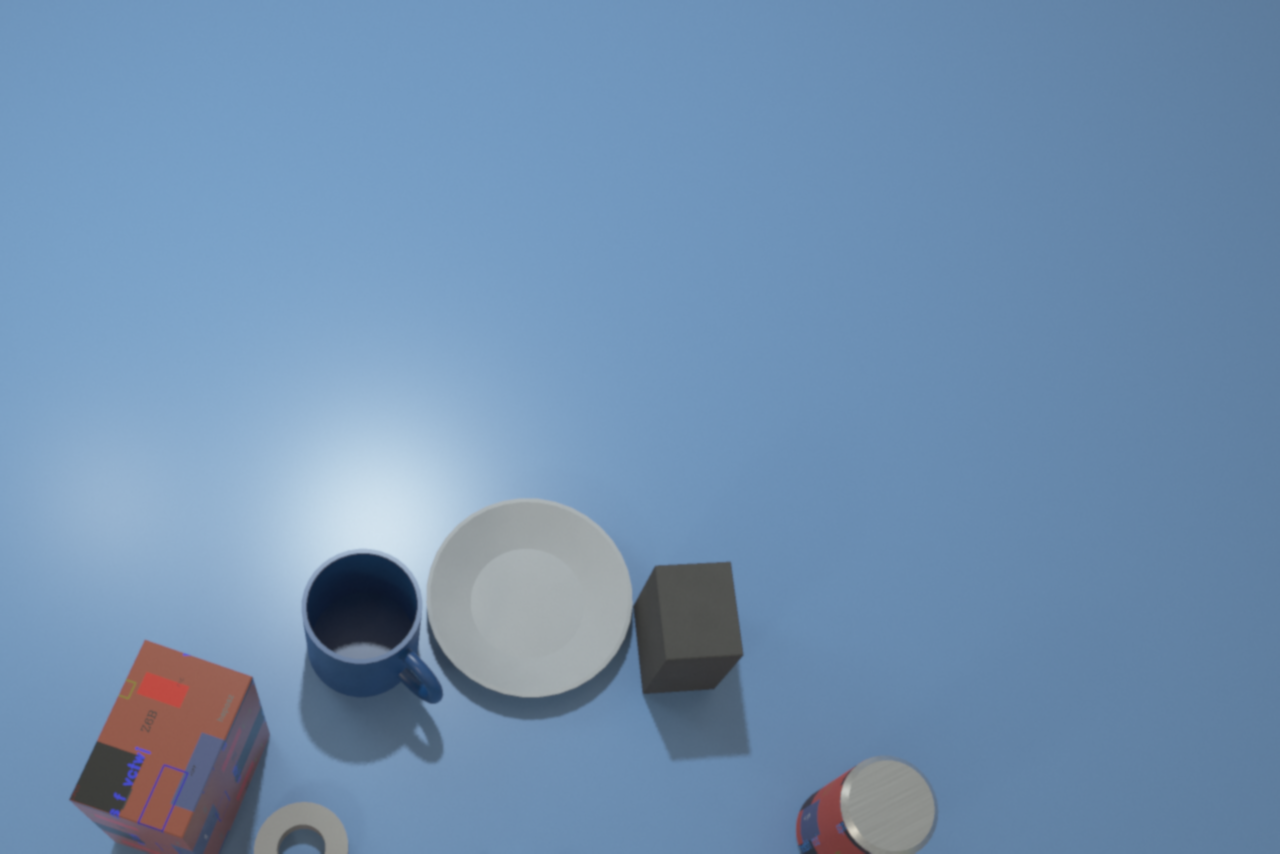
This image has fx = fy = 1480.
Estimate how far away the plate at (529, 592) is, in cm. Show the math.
Actual span: about 14.9 cm
Endpoints: (529, 498), (529, 696)
Span in the image = 696 - 498 = 198 px
Depth = focal length * actual span / span in the image = 1480 * 14.9 / 198 = 111.4 cm
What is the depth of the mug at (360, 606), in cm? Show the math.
Actual span: about 10.6 cm
Endpoints: (348, 550), (380, 693)
Span in the image = sqrt((380 - 348)^2 + (693 - 550)^2) = 147 px
Depth = focal length * actual span / span in the image = 1480 * 10.6 / 147 = 106.7 cm
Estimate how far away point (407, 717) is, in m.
1.05
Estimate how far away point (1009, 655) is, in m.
1.15
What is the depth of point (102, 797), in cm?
84.1
